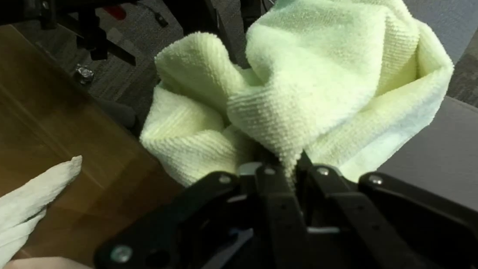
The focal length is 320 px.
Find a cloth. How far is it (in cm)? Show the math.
Location: (339, 90)
Opposite edges: (161, 161), (432, 31)
Apparent size = √((432 - 161)² + (161 - 31)²) = 301 px
True size ≈ 14.6 cm
Distance from the camera = focal length × true size / apparent size = 320 × 14.6 / 301 = 15.5 cm
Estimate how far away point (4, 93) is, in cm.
67.5
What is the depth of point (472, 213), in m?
0.101
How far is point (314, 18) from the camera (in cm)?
16.1
